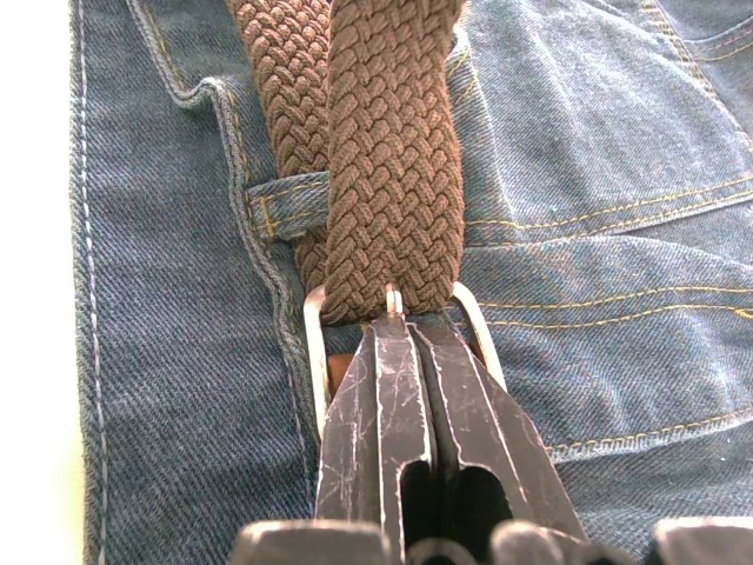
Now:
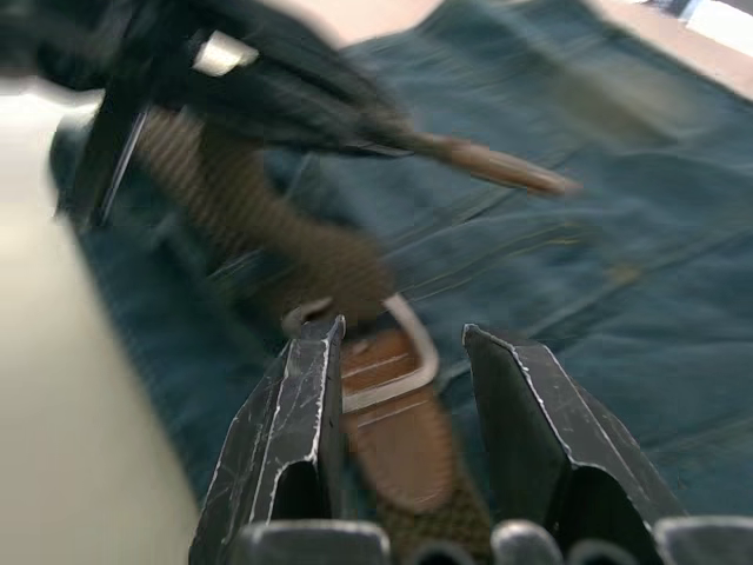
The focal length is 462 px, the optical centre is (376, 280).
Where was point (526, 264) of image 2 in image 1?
[694, 329]
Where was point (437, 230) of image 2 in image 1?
[582, 233]
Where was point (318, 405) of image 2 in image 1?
on the gripper
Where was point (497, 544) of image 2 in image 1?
on the gripper
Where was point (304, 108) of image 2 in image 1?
out of view
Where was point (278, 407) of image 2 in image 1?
on the gripper
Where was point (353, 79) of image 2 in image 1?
out of view
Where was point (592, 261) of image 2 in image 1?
out of view
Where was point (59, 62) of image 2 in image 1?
out of view
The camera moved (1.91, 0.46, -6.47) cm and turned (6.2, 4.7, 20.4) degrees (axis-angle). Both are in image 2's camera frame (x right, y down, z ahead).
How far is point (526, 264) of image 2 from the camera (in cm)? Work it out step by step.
In image 1: (694, 329)
Lens distortion: small
With the camera's turn undone = (694, 329) rotated by (-6.2, -4.7, -20.4) degrees = (649, 272)
Shift in x = 649 - 526 = 123 px
Pixels from centre = 649 - 376 = 273 px
Depth = (focal length × move right - pixels from centre × move ahead) / shift = (462 × 1.91 - 273 × (-6.47)) / 123 = (882.42 - (-1766.31)) / 123 = 2648.73 / 123 = 21.5 cm
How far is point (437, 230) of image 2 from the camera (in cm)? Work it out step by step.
In image 1: (582, 233)
Lens distortion: small
With the camera's turn undone = (582, 233) rotated by (-6.2, -4.7, -20.4) degrees = (517, 223)
Shift in x = 517 - 437 = 80 px
Pixels from centre = 517 - 376 = 141 px
Depth = (focal length × move right - pixels from centre × move ahead) / shift = (462 × 1.91 - 141 × (-6.47)) / 80 = (882.42 - (-912.27)) / 80 = 1794.69 / 80 = 22.4 cm
